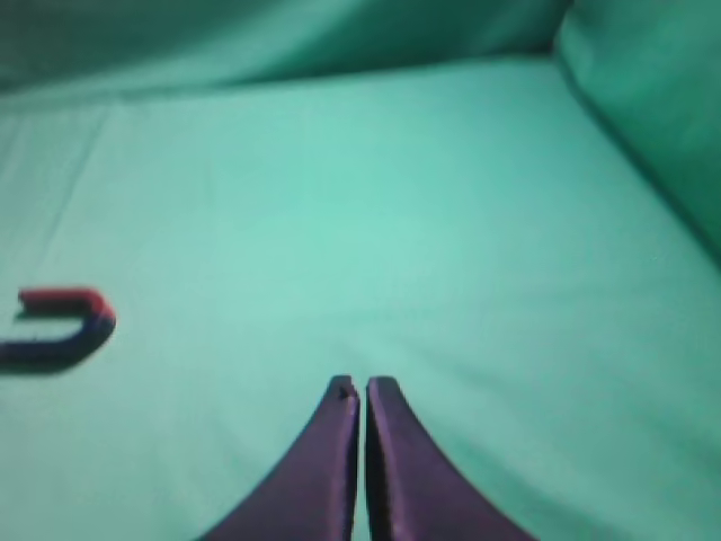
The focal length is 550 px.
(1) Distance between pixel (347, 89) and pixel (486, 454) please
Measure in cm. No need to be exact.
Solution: 39 cm.
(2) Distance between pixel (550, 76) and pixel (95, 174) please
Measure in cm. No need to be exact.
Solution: 45 cm.
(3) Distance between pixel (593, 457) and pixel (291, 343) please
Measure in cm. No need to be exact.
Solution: 20 cm.
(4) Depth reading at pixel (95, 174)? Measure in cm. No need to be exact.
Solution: 54 cm.
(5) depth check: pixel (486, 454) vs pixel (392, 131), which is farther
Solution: Pixel (392, 131).
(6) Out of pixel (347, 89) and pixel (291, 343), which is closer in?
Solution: Pixel (291, 343).
